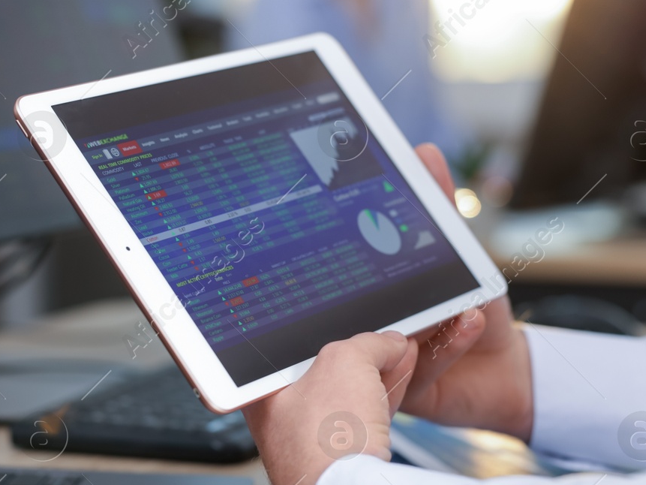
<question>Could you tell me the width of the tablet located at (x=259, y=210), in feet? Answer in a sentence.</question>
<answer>Width-wise, the tablet located at (x=259, y=210) comes in at 0.6 ft.</answer>
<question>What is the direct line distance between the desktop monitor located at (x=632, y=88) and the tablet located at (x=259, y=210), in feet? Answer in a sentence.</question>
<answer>The tablet located at (x=259, y=210) lies at a distance from the desktop monitor located at (x=632, y=88) of about 3.7 ft.</answer>
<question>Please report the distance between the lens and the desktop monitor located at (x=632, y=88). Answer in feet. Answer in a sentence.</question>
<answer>Relative to the camera, the desktop monitor located at (x=632, y=88) sits at a depth of 5.7 ft.</answer>
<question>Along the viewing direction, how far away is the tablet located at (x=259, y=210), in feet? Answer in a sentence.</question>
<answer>The distance from the camera to the tablet located at (x=259, y=210) is 2.4 ft.</answer>
